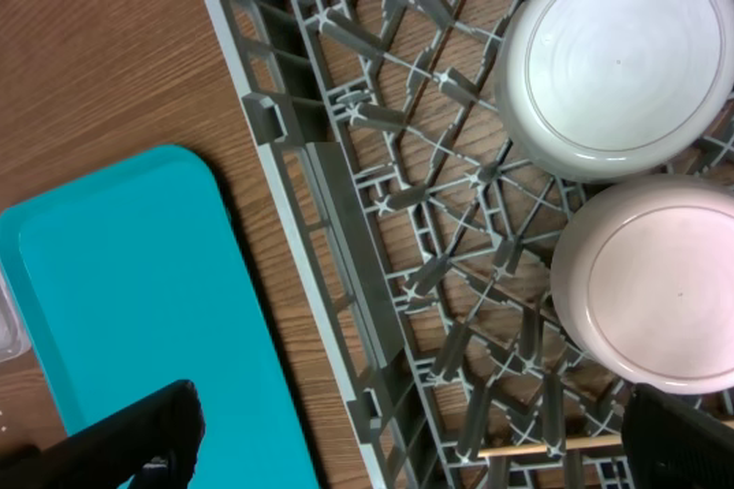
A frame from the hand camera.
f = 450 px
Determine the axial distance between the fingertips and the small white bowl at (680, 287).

about 10.6 centimetres

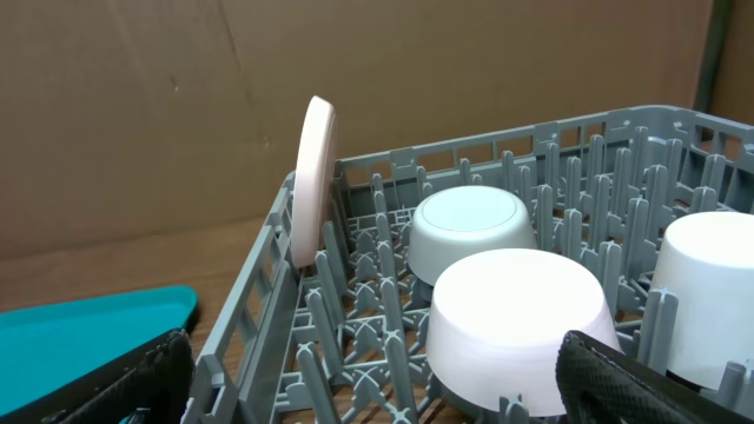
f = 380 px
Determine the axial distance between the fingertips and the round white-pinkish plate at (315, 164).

about 24.7 centimetres

